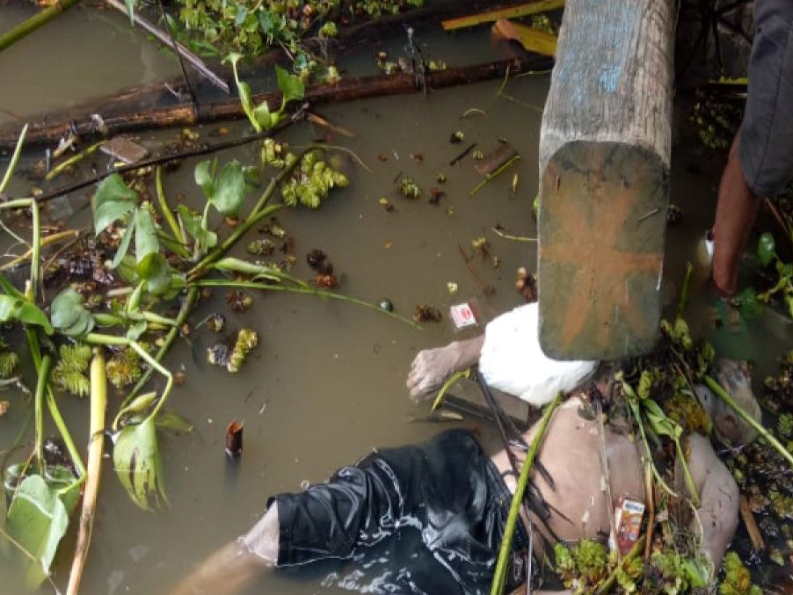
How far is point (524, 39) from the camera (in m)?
4.391
